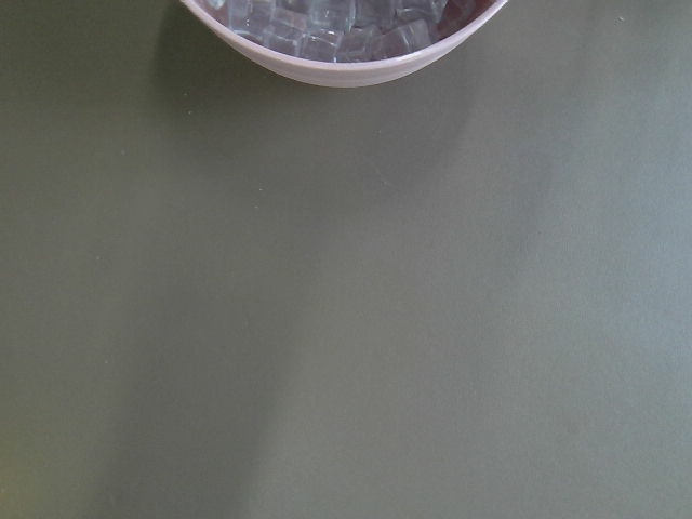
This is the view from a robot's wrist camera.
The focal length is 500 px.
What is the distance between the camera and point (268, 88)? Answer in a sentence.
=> Point (268, 88) is at a depth of 319mm.
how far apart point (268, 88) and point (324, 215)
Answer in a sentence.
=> In the real scene, point (268, 88) and point (324, 215) are separated by 89mm, point to point.
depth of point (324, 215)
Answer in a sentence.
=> The distance between the lens and point (324, 215) is 315mm.
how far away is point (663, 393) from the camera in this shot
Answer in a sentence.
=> In camera coordinates, point (663, 393) has a depth of 313mm.
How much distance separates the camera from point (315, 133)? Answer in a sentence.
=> Point (315, 133) has a depth from the camera of 318mm.
